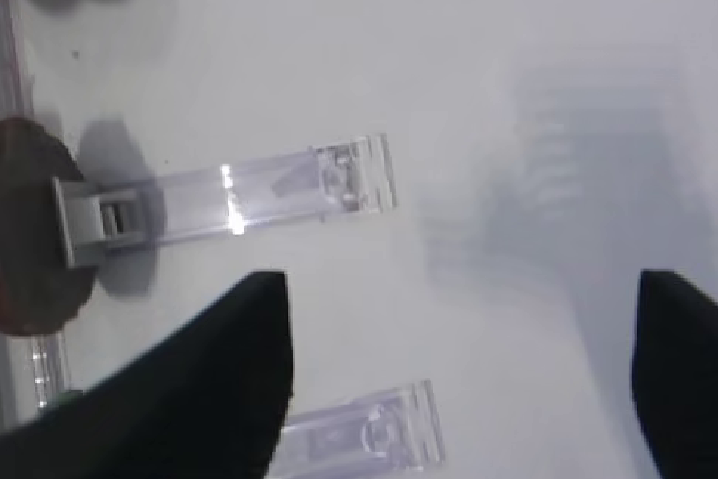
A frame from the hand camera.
Operator: Does reaching the patty at (18, 228) mean moving the hand left or right?
Robot: Left, as far as I can tell.
Operator: How much further along its pointing direction must the tool tip go to reach the level of the patty at (18, 228) (cm)?
Robot: It's 14.4cm.
